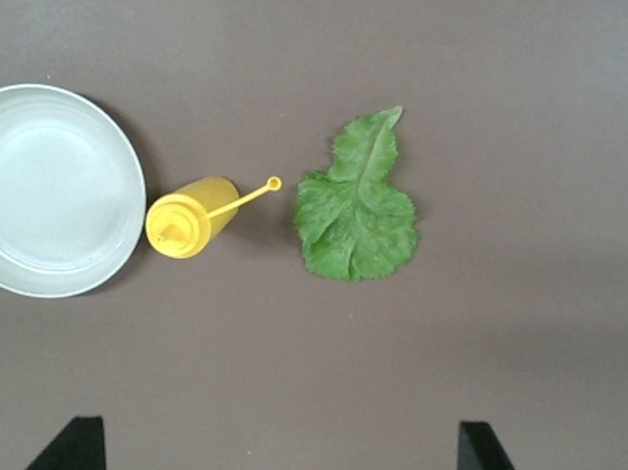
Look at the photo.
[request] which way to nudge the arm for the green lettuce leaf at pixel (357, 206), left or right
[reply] Right for the green lettuce leaf at pixel (357, 206).
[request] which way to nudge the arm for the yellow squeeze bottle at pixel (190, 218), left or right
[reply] Left for the yellow squeeze bottle at pixel (190, 218).
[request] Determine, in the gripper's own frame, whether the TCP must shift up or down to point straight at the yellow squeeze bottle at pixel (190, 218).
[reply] Go up.
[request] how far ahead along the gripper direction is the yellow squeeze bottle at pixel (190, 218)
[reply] 264 millimeters ahead.
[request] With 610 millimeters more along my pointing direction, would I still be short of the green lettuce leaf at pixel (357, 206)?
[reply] nope
